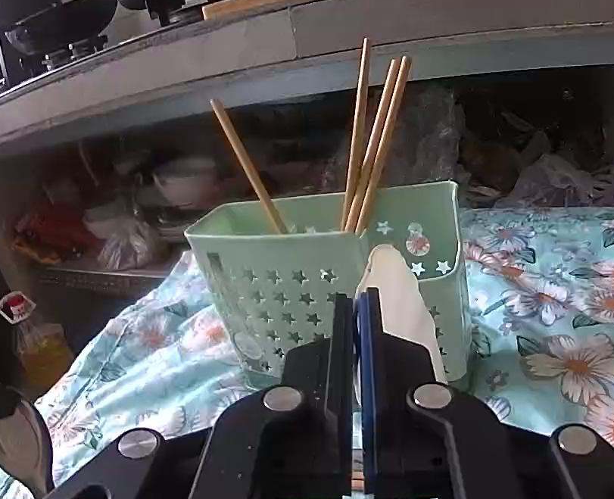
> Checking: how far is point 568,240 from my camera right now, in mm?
427 millimetres.
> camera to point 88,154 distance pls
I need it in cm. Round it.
122 centimetres.
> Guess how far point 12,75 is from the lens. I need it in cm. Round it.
105 centimetres.
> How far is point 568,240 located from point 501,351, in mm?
187 millimetres.
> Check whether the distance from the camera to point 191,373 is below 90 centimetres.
Yes.
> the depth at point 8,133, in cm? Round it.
71 centimetres.
